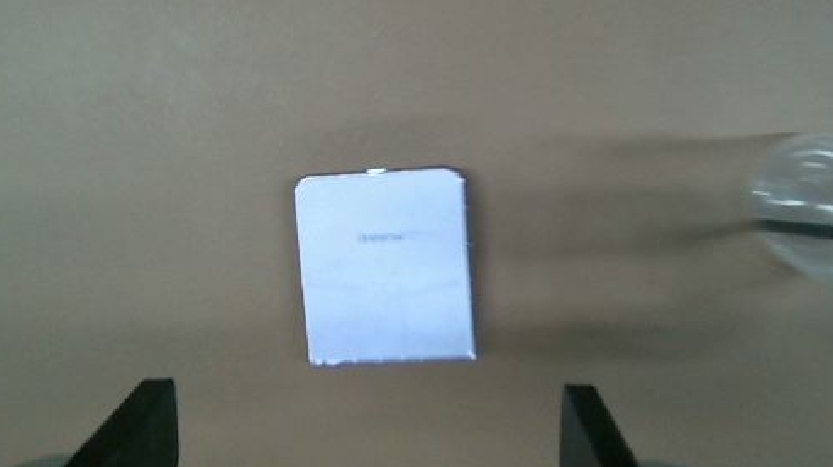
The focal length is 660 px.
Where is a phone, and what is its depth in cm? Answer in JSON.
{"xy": [385, 266], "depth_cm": 29.7}
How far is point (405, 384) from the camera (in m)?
0.31
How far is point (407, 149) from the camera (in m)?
0.30
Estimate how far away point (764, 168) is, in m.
0.29
